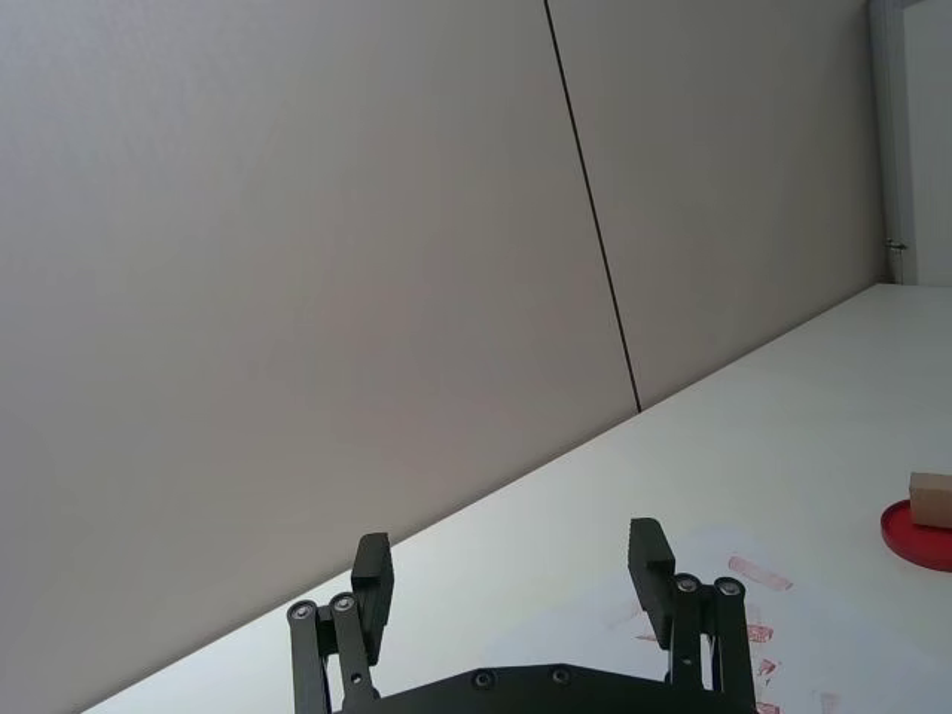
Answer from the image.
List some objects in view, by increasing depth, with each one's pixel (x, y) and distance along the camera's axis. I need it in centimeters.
1. white paper sheet: [811, 653]; 31.9 cm
2. red round lid: [925, 546]; 35.9 cm

